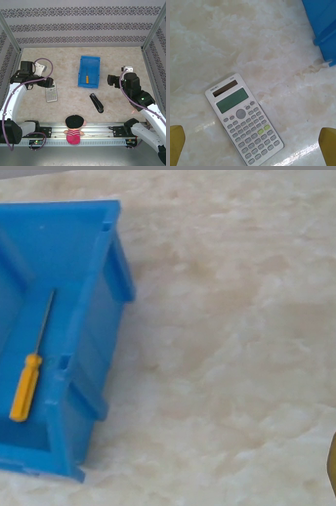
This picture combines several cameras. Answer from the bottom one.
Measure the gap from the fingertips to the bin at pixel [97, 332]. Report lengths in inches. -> 10.2 inches
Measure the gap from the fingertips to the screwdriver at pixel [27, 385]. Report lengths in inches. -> 12.2 inches
